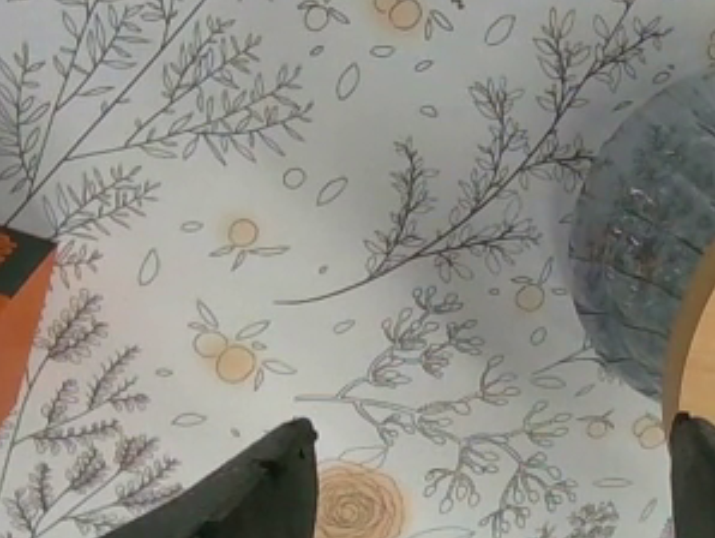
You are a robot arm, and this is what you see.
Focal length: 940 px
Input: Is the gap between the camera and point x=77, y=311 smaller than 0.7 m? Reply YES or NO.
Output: YES
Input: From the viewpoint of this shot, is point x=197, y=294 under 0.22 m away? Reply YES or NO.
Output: NO
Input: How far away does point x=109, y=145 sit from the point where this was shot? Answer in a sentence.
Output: In camera coordinates, point x=109, y=145 has a depth of 0.277 m.
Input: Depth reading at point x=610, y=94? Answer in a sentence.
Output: Looking through the camera, point x=610, y=94 is about 0.273 m away.
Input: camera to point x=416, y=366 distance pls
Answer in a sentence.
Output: In this image, the depth of point x=416, y=366 is roughly 0.301 m.
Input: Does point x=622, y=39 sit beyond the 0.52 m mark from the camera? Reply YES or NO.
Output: NO
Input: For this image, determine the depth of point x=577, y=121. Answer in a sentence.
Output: The distance between the lens and point x=577, y=121 is 0.276 m.
